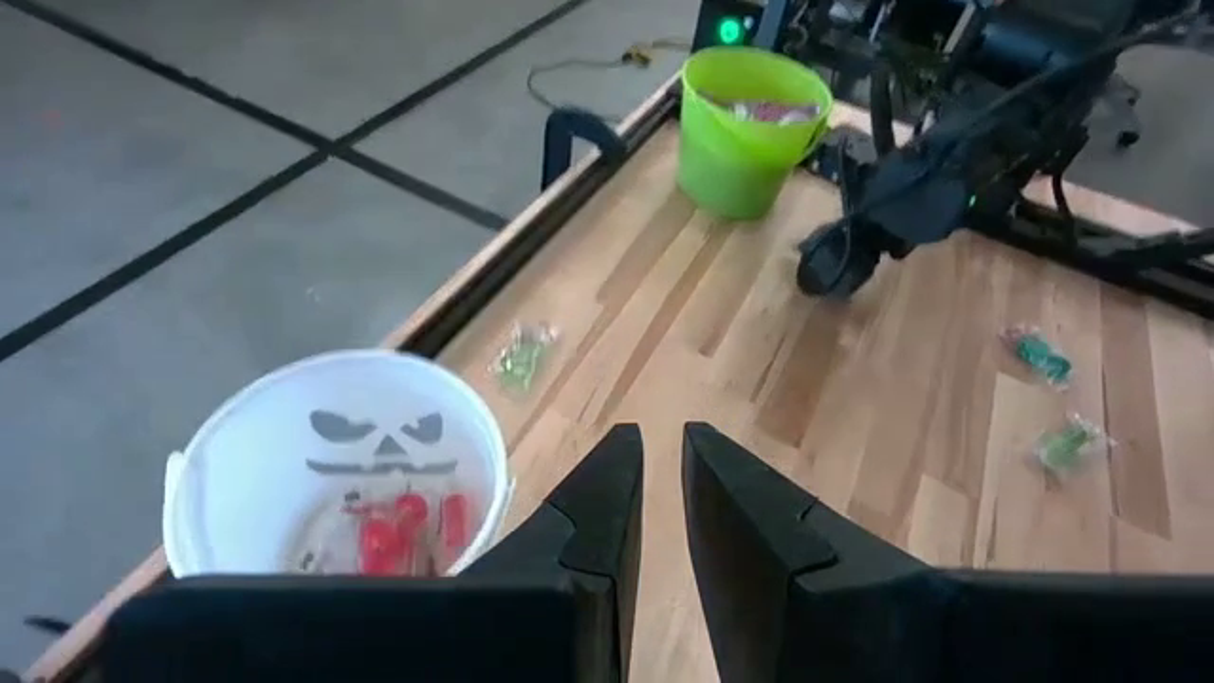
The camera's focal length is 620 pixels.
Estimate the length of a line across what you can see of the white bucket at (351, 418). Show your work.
Physical size ~ 15.3 cm
Opposite edges: (167, 464), (505, 462)
Size in the image = sqrt((505 - 167)**2 + (464 - 462)**2) = 338 px
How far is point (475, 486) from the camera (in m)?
0.35
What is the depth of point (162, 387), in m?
1.41
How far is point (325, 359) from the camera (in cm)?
32.2
